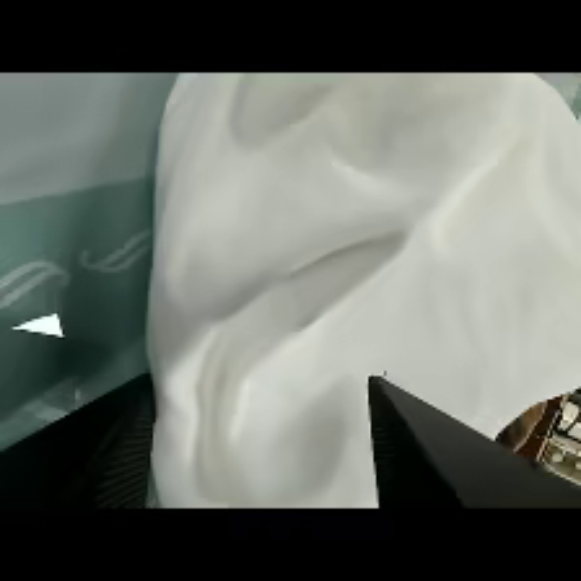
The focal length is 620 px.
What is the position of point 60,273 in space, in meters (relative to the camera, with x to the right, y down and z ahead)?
(-0.050, -0.006, 0.149)

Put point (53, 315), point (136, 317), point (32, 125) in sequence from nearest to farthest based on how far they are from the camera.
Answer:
1. point (32, 125)
2. point (53, 315)
3. point (136, 317)

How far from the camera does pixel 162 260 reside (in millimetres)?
174

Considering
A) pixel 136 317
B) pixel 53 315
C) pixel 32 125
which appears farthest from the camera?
pixel 136 317

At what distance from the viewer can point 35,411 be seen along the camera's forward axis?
0.517 ft

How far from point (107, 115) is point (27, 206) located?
2.9cm

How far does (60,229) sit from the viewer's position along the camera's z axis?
5.70 inches

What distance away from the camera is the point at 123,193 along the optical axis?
15.8cm

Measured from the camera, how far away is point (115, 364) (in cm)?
17.8

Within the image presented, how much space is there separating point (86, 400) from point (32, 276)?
4.5 centimetres

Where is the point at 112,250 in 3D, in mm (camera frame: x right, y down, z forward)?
(-41, -13, 161)

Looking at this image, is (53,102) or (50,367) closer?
(53,102)

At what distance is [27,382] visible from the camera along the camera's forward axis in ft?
0.50

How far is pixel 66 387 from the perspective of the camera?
0.539ft

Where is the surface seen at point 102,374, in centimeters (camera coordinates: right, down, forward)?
(-4.7, 2.1, 17.5)

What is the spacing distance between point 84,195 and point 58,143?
1.5 centimetres

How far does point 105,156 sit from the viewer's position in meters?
0.15

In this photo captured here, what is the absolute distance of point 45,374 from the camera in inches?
6.16

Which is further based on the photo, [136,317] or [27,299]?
[136,317]

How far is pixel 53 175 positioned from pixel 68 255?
0.02 meters

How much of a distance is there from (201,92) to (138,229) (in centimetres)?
4.0

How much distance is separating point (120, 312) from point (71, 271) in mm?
24
